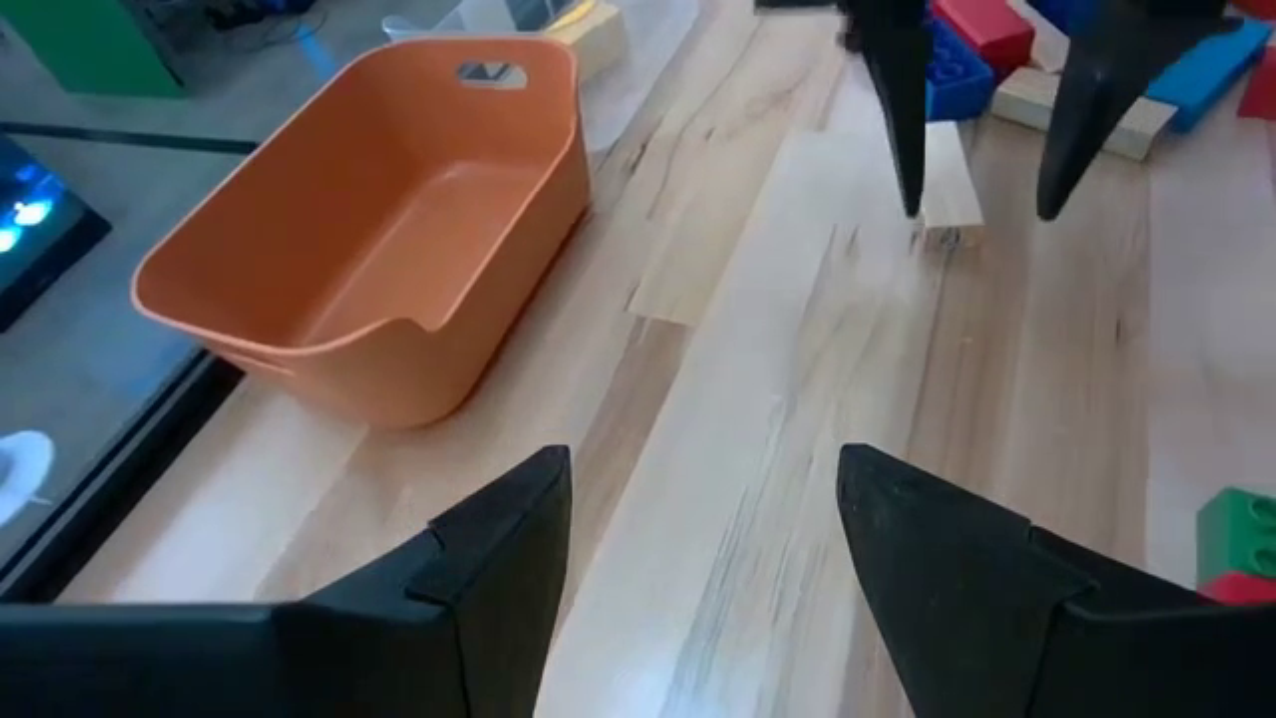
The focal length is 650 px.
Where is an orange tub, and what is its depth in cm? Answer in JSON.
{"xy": [351, 266], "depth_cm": 36.6}
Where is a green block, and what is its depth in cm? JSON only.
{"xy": [1239, 515], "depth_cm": 19.1}
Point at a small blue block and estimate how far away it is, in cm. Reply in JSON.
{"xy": [959, 72], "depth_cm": 33.7}
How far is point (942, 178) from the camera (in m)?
0.317
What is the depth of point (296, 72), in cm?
249.1
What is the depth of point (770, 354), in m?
0.281
